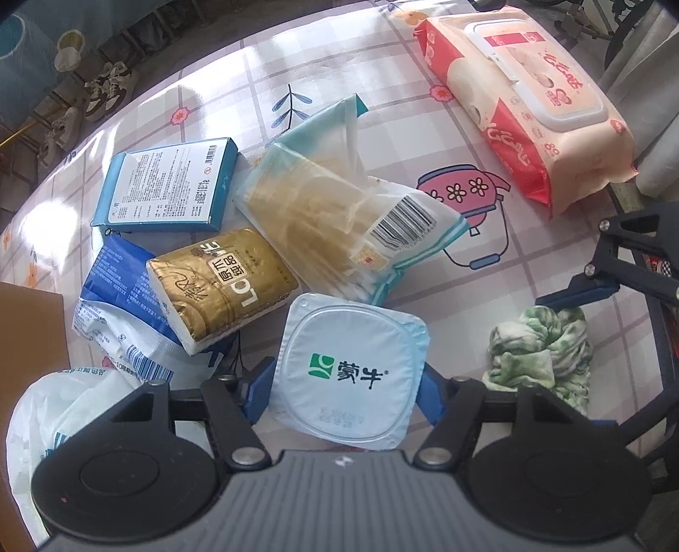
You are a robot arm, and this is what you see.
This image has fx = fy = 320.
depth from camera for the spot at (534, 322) The spot at (534, 322) has a depth from the camera of 16.3 centimeters.
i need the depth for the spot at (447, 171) The range from the camera to the spot at (447, 171) is 20.5 centimeters.
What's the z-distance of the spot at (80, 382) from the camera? The spot at (80, 382) sits 16.3 centimeters from the camera.
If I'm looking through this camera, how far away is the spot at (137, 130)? In this image, the depth of the spot at (137, 130) is roughly 24.6 centimeters.
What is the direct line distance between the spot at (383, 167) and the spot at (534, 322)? In the real scene, the spot at (383, 167) and the spot at (534, 322) are separated by 14.3 centimeters, point to point.
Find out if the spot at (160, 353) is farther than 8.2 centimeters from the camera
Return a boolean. true
